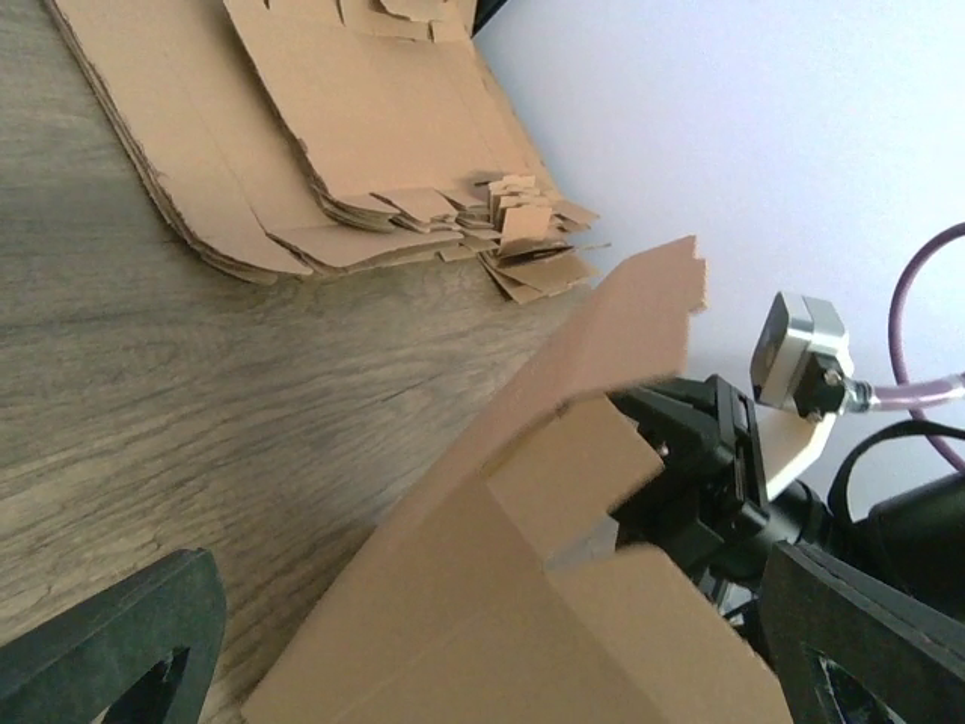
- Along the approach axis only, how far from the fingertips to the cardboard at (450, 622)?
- The approach-axis offset between the TCP and the cardboard at (450, 622) is 5.8 cm.
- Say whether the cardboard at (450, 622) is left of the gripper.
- yes
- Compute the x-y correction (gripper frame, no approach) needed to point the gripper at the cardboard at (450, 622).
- To line the gripper up with the cardboard at (450, 622) in its own frame, it should move 1.2 cm to the left and 7.4 cm down.
